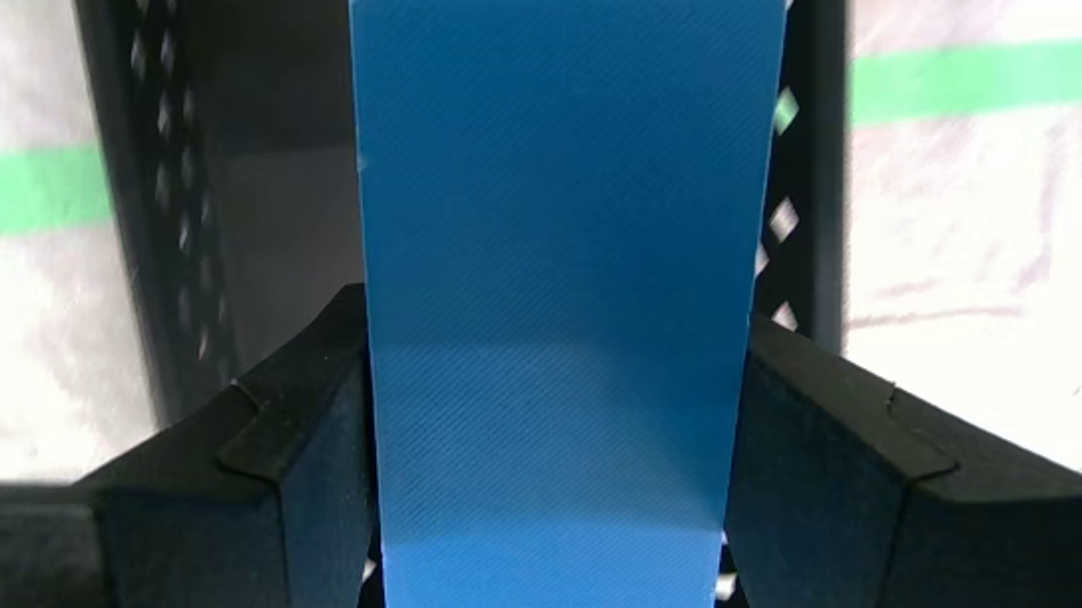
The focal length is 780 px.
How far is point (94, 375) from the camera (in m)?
0.192
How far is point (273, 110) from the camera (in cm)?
18.7
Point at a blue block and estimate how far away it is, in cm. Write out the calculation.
Position in the image: (566, 120)
Endpoints: (369, 315), (747, 307)
Span in pixels = √((747 − 369)² + (315 − 307)²) = 378 px
Actual span ≈ 3.9 cm
Distance = focal length × actual span ÷ span in pixels = 780 × 3.9 ÷ 378 = 8.0 cm
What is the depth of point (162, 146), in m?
0.150
